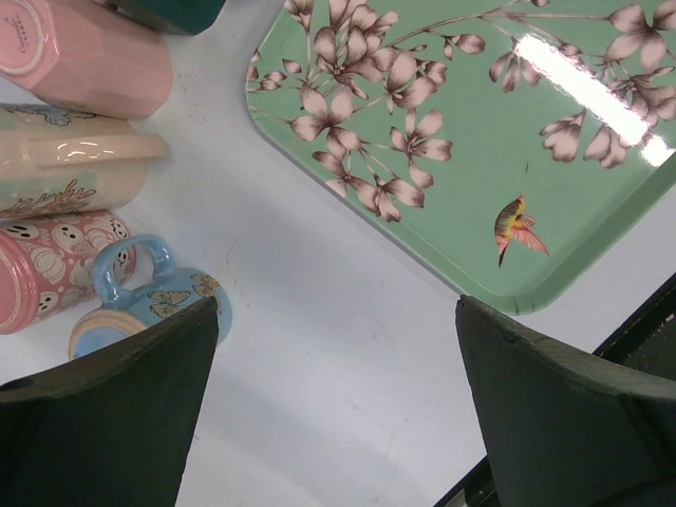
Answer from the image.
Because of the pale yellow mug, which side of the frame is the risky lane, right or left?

Left

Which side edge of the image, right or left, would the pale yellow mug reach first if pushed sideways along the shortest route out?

Left

